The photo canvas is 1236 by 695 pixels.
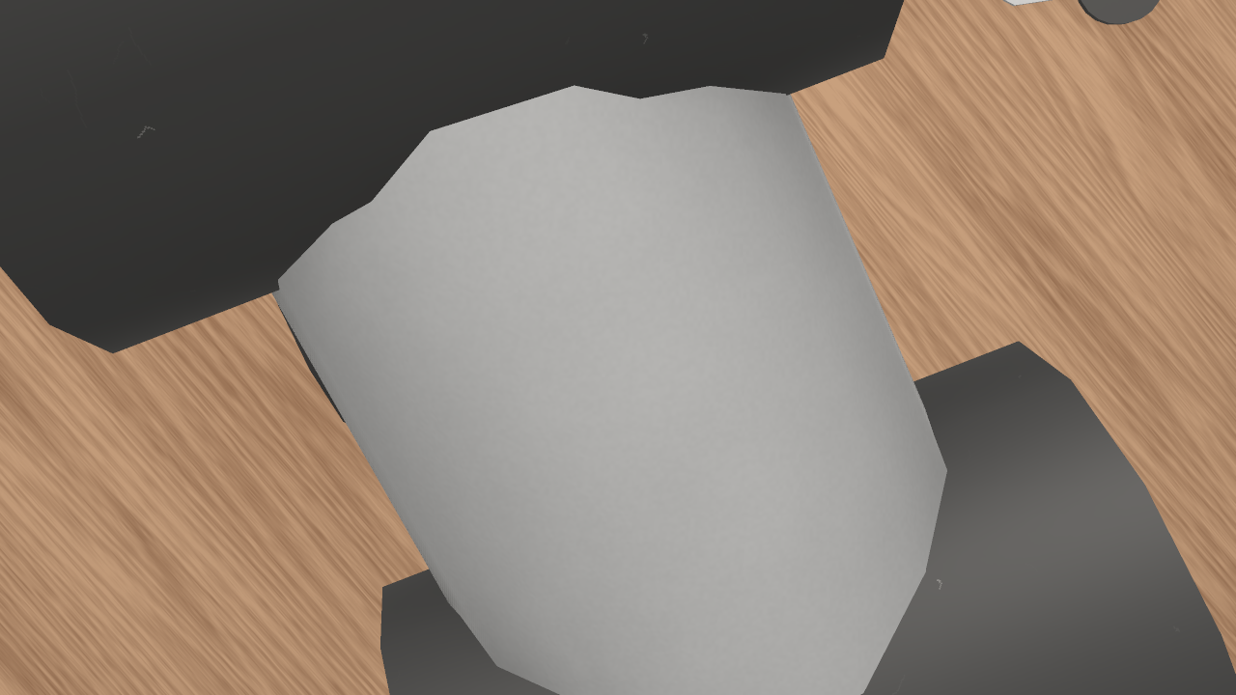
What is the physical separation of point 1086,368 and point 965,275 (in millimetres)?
49

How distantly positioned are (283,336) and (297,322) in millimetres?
330

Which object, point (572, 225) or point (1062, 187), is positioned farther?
point (1062, 187)

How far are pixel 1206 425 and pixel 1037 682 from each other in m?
0.365

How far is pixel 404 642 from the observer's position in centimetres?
22.7

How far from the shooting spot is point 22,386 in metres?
0.529

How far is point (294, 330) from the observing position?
0.216 meters

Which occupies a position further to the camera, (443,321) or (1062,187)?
(1062,187)

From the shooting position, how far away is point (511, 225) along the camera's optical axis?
184 mm

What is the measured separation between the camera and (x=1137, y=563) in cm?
21.1

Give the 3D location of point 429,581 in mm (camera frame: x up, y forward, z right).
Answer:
(-33, 243, -27)

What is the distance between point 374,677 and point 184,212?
1.251 ft

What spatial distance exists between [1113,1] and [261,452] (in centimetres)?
30.1

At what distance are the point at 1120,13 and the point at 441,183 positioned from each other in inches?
15.81

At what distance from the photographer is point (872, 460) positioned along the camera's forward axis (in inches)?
8.17

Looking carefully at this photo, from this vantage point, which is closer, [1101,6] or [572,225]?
[572,225]

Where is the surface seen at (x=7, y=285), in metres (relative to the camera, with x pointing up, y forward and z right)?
(0.019, 0.526, -0.188)

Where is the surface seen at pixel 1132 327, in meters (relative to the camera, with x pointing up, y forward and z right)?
(0.006, 0.542, 0.163)

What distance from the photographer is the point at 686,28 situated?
17.9cm

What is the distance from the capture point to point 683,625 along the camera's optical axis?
0.202 m

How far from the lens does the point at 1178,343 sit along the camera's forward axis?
54.3 centimetres
